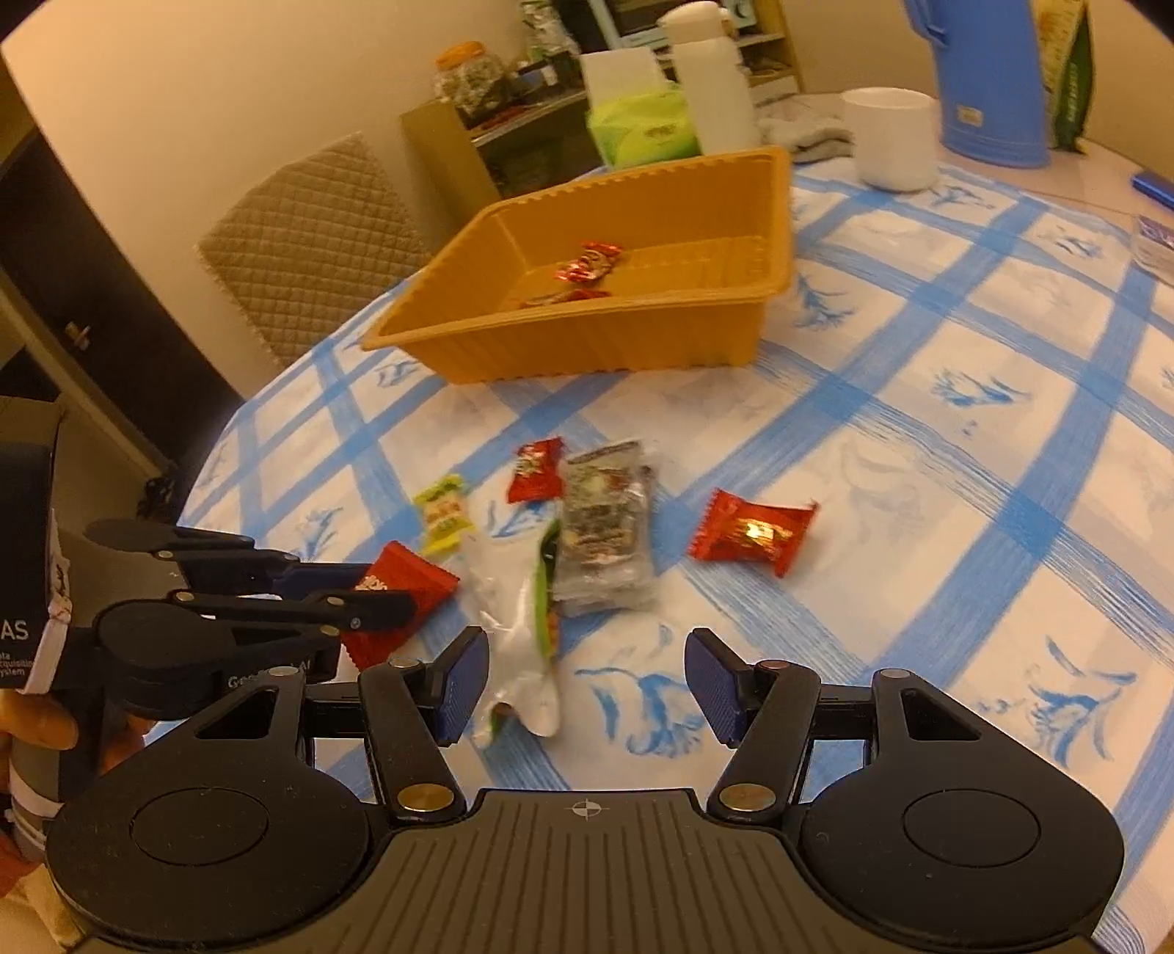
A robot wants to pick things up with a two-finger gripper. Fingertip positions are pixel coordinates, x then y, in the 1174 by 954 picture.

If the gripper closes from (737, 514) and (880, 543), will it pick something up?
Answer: No

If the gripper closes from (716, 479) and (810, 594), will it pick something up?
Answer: Yes

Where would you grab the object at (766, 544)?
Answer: [[722, 614], [784, 472]]

